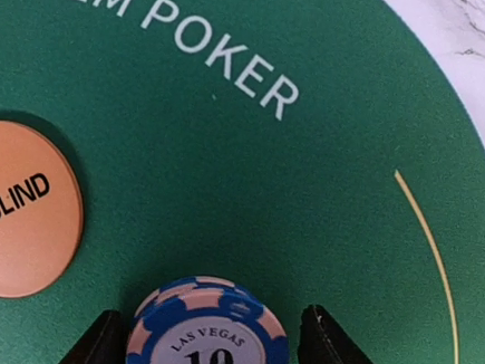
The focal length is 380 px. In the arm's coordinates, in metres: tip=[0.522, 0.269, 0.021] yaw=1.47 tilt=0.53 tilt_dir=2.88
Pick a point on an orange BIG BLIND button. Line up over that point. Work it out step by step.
Orange BIG BLIND button: pixel (3, 199)
Going straight down, the gripper lands at: (213, 329)
Error right in the image ~ -0.056 m
Error up in the image ~ 0.036 m
Image right, in the arm's axes = (cos(yaw), sin(yaw)) = (cos(1.47), sin(1.47)) = (0.101, 0.995)
Image up, in the arm's axes = (-sin(yaw), cos(yaw)) = (-0.995, 0.101)
Move = error right * image right + error up * image up = -0.056 * (0.101, 0.995) + 0.036 * (-0.995, 0.101) = (-0.041, -0.052) m
New position = tip + move = (0.522, 0.269) + (-0.041, -0.052) = (0.481, 0.217) m
Distance to move = sqrt((-0.041)**2 + (-0.052)**2) = 0.066 m
Lined up before the move (within 0.02 m)? 0.066 >= 0.02, so no
